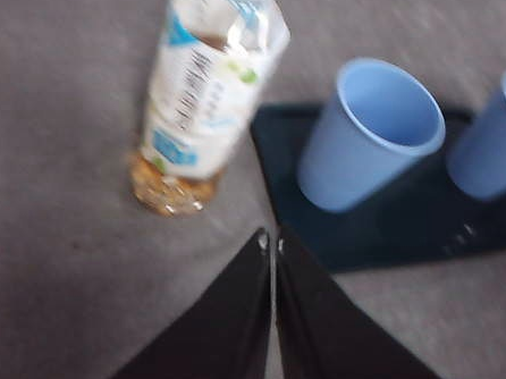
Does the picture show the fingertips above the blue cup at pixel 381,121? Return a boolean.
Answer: false
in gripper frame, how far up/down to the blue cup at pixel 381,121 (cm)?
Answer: down by 7.3 cm
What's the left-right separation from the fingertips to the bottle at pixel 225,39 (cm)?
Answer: left by 2.4 cm
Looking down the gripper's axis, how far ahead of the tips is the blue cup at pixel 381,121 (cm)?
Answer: approx. 27.7 cm
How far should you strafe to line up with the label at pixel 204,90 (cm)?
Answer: left by 3.6 cm
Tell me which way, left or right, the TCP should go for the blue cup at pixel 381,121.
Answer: right
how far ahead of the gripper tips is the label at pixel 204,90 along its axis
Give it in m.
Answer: approx. 0.151 m
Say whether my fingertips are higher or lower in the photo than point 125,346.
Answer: higher
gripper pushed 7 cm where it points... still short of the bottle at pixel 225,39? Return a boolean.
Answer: true
